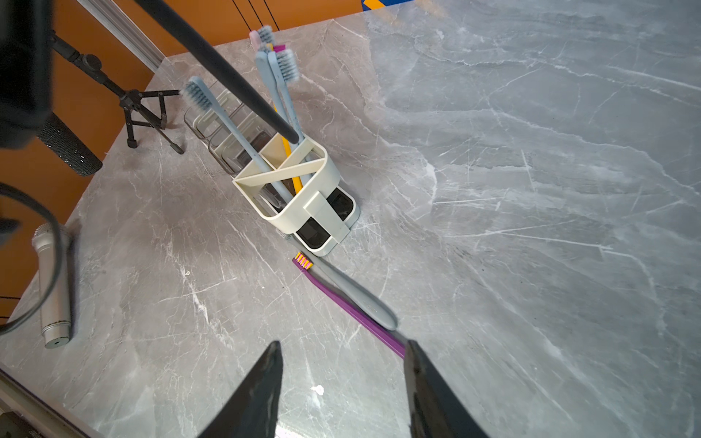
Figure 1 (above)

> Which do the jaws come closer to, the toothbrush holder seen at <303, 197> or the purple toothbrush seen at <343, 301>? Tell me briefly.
The toothbrush holder is nearest.
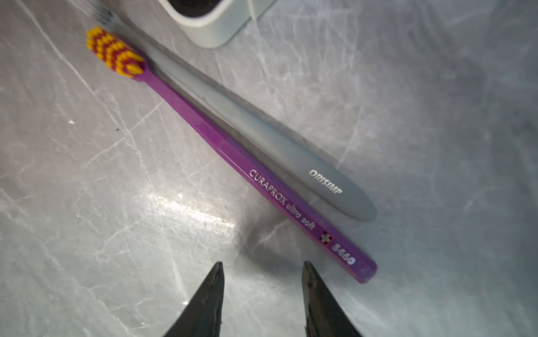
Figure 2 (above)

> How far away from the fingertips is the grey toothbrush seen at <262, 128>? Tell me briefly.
Distance is 0.069 m.
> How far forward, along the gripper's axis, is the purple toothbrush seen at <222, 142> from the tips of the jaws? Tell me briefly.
It's 0.032 m.
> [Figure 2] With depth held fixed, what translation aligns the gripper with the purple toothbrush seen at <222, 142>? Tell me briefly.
About 0.023 m to the left and 0.053 m up.
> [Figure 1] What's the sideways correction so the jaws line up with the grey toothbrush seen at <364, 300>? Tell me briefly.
For the grey toothbrush seen at <364, 300>: 0.022 m to the right.
